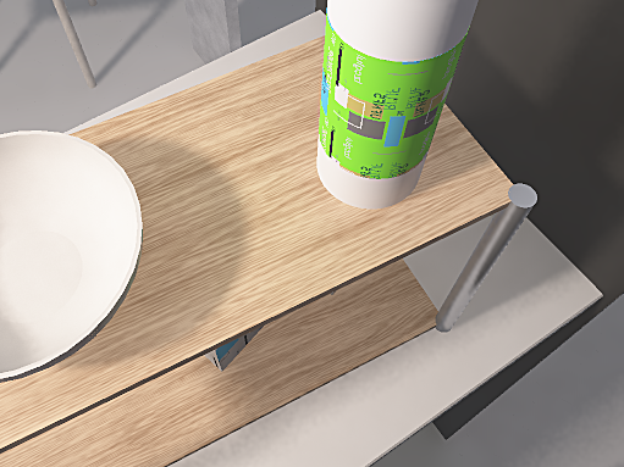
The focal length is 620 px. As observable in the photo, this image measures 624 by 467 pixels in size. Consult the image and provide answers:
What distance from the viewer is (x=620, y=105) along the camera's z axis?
55.4 cm

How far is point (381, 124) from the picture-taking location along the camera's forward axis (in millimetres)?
357

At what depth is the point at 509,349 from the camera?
68.2 cm

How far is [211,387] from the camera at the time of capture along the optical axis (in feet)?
2.106

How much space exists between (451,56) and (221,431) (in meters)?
0.445

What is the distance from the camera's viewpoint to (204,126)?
473 mm

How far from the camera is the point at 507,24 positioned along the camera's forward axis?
612 millimetres

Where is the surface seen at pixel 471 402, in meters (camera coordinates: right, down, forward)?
(0.294, 0.312, 1.208)

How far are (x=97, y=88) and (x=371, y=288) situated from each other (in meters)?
1.504

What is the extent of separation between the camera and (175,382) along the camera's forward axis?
0.642 meters

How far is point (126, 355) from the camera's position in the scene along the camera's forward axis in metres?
0.389

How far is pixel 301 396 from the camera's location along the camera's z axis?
0.648m

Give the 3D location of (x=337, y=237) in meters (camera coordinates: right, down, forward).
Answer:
(0.017, 0.002, 0.432)

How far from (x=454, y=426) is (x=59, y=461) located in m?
0.943

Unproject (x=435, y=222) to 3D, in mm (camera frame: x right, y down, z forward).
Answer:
(85, -8, 440)
